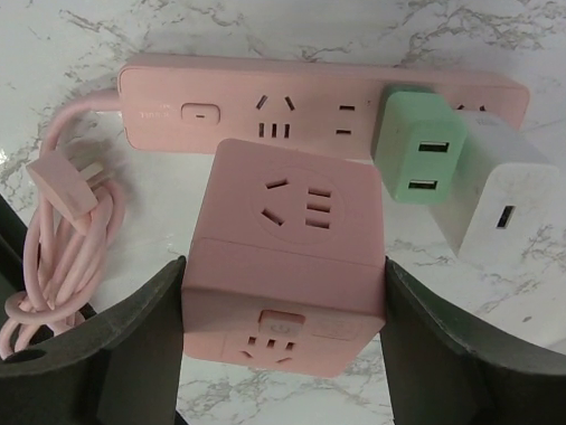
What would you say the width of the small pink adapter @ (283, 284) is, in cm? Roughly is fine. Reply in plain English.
The true width of the small pink adapter @ (283, 284) is 6 cm.
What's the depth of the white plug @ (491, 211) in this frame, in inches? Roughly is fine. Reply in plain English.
Seen from the camera, the white plug @ (491, 211) lies at a depth of 7 in.
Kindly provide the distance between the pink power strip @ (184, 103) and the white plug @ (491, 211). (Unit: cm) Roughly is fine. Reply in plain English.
distance from the pink power strip @ (184, 103) to the white plug @ (491, 211) is roughly 15 cm
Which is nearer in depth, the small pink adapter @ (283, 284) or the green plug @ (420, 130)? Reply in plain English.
Of the two, the small pink adapter @ (283, 284) and the green plug @ (420, 130), the one nearest the camera is the small pink adapter.
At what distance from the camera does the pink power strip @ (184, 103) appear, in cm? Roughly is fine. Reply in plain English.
The pink power strip @ (184, 103) appears at a camera distance of 21 cm.
